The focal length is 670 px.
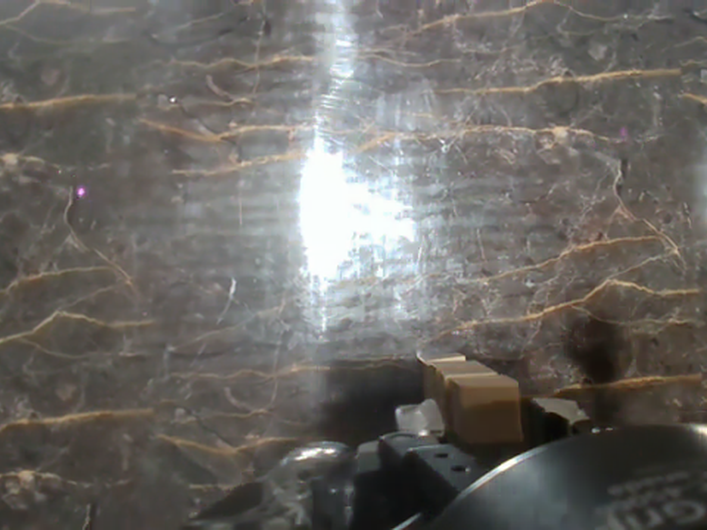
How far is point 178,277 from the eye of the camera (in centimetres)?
31.6

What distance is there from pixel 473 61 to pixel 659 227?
120 millimetres

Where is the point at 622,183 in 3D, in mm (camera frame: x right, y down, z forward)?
(129, -39, 319)

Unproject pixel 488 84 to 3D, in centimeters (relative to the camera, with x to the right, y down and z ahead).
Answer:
(6.4, -8.6, 31.9)

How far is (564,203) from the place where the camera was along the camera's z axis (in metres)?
0.32

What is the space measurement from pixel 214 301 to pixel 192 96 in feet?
0.32

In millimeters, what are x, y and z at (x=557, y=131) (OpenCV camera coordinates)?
(98, -64, 319)

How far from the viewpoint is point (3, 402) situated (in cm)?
31.5

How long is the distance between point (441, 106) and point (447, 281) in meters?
0.08

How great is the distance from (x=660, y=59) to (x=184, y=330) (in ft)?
0.86

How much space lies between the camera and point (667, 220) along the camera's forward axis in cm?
31.9

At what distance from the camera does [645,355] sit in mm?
318

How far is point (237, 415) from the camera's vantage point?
31.6 cm

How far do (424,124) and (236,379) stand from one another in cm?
15.0

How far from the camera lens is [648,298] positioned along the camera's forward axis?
0.32 m

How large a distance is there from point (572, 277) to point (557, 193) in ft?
0.13

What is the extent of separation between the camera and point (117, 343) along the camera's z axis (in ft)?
1.03

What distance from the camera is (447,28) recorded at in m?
0.32
